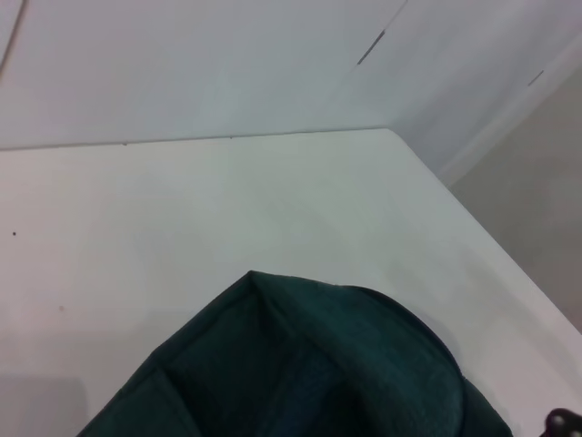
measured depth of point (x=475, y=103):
99.3 cm
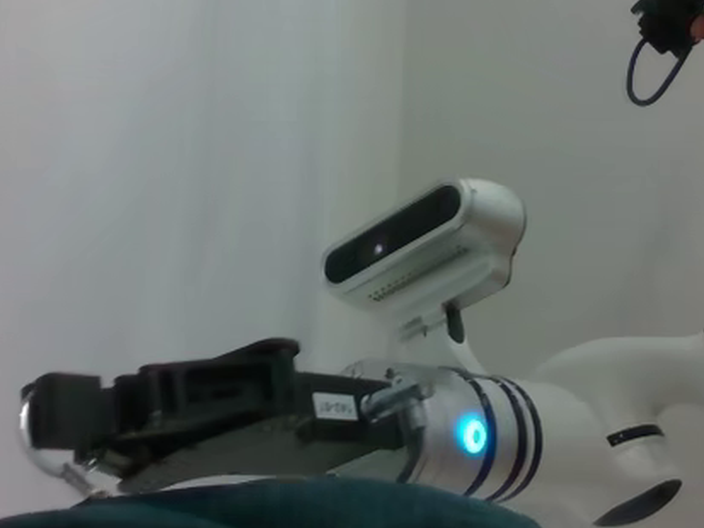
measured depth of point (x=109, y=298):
82.7 cm
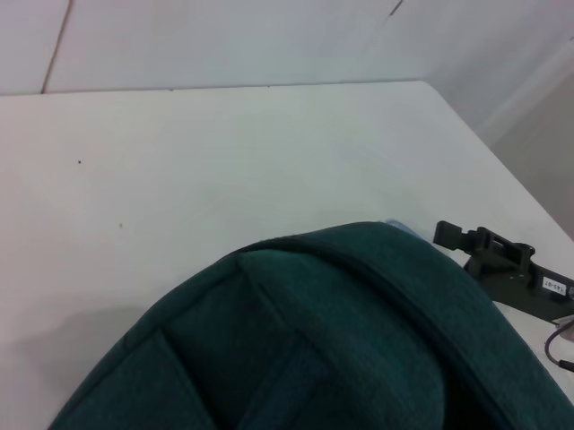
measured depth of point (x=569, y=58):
121.3 cm
